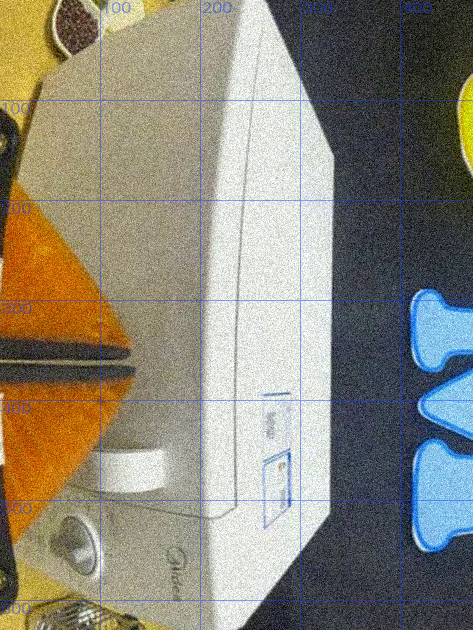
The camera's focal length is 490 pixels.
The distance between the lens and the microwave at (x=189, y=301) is 8.8 in.
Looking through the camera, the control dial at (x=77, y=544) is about 9.4 in away.
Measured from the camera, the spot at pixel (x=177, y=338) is 8.9 in away.
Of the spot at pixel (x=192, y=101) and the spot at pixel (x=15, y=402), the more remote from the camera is the spot at pixel (x=192, y=101).
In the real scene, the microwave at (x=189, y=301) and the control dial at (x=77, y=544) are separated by 6.1 in, point to point.
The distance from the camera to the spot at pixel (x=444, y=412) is 21.1 in.
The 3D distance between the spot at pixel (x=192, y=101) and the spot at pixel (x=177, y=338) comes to 5.1 in.
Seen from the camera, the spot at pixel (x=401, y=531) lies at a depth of 20.4 in.
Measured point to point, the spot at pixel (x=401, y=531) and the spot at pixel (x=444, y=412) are 6.4 in apart.
